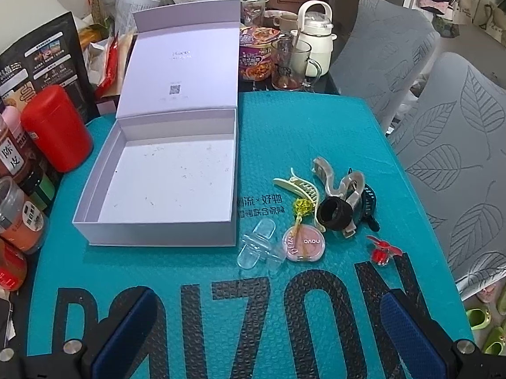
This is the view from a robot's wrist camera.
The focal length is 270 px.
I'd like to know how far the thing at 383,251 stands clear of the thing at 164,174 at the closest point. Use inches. Approx. 6.7 inches.
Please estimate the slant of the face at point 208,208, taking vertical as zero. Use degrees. Approx. 89°.
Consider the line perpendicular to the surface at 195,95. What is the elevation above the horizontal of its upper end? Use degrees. Approx. 63°.
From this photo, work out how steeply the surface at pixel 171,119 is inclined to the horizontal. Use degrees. Approx. 86°.
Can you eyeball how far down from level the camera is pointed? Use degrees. Approx. 51°.
